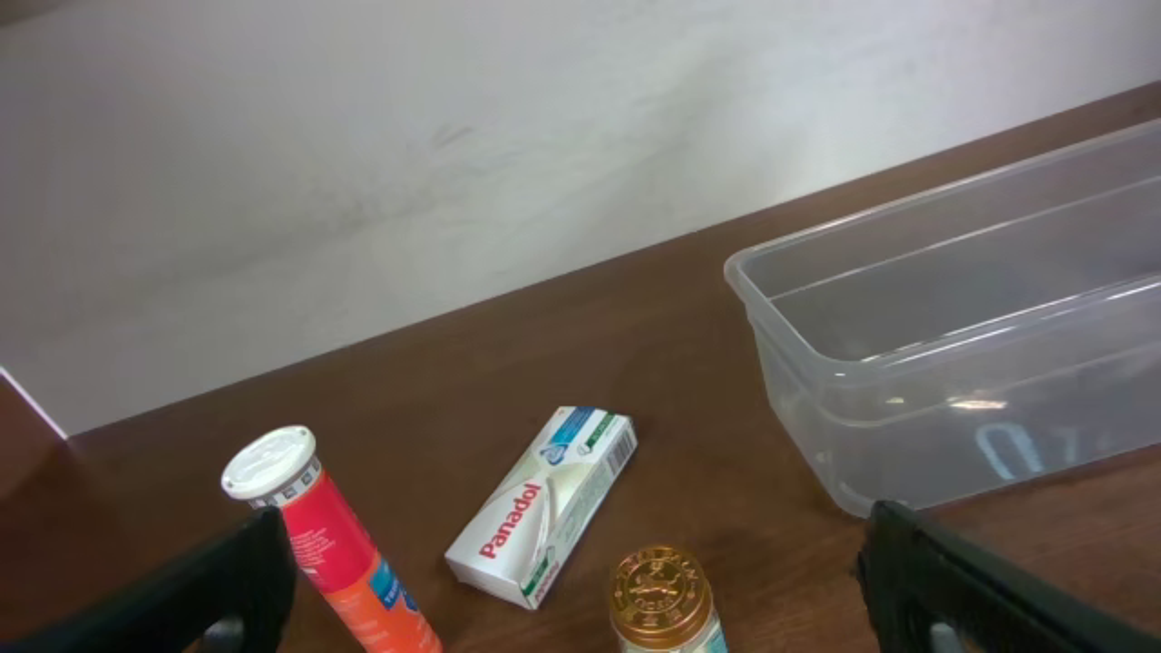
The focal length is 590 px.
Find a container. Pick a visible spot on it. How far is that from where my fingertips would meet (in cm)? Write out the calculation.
Where the fingertips would meet: at (577, 535), depth ≈ 9.5 cm
Container: at (953, 311), depth ≈ 35.6 cm
Ahead = object depth - fingertip depth = 35.6 - 9.5 = 26.1 cm
Right of the fingertips ≈ 22.7 cm
Down from the fingertips ≈ -4.4 cm
Distance = √(ahead² + right² + down²) = √(26.1² + 22.7² + (-4.4)²) = 34.9 cm
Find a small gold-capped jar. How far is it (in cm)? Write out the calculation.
Position in the image: (659, 588)
Edge pixels: (610, 599), (712, 599)
Span in the image = 712 - 610 = 102 px
Actual span ≈ 3.7 cm
Depth = focal length × actual span / span in the image = 590 × 3.7 / 102 = 21.4 cm
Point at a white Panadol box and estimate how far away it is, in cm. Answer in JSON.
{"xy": [510, 552], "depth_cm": 28.7}
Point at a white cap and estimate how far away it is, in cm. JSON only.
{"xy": [267, 463], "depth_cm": 20.2}
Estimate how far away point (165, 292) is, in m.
0.58
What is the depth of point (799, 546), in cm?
27.6
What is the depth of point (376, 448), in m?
0.45
